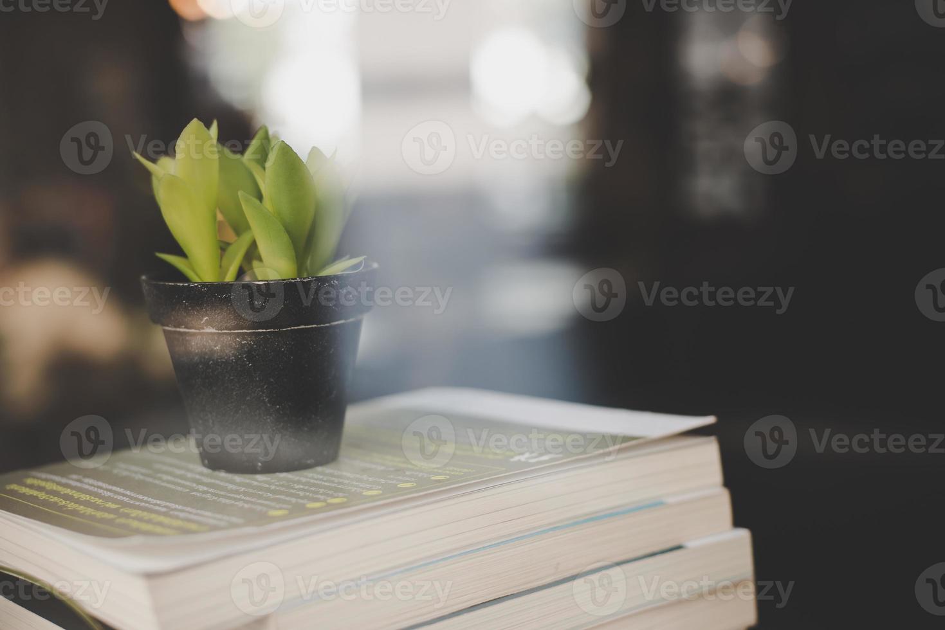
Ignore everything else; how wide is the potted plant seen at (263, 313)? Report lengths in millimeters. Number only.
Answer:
70
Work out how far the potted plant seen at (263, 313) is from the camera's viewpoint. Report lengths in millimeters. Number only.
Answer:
409
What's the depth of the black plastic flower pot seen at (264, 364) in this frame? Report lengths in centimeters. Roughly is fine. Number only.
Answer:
41
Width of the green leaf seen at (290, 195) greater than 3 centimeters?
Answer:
Nope.
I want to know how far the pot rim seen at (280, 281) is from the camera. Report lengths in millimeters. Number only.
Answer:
404
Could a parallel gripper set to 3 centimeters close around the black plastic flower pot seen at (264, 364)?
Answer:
Nope.
